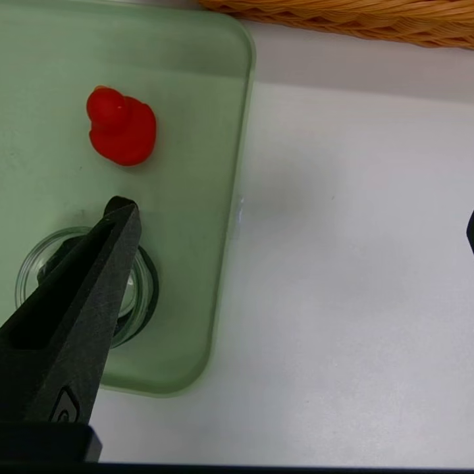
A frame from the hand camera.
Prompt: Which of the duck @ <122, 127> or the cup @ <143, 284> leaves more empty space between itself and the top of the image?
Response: the cup

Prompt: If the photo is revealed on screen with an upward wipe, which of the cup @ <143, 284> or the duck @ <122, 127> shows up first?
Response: the cup

